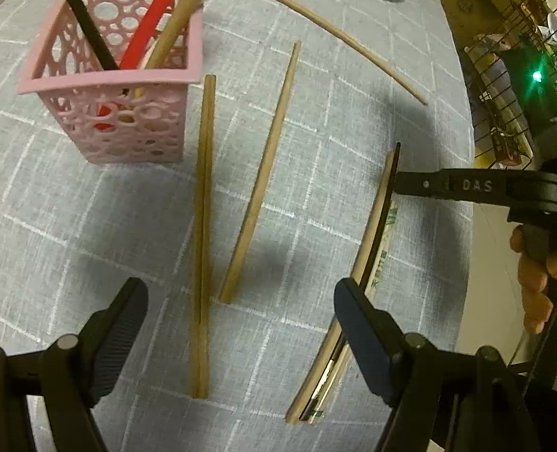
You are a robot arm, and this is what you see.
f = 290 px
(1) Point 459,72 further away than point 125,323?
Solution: Yes.
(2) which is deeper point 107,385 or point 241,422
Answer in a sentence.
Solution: Point 241,422 is more distant.
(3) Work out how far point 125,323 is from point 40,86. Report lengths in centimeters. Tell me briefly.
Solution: Somewhere around 9.6 cm.
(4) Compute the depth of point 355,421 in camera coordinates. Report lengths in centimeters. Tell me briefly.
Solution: 19.7 cm or so.
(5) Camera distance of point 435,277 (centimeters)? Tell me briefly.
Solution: 24.5 cm from the camera.
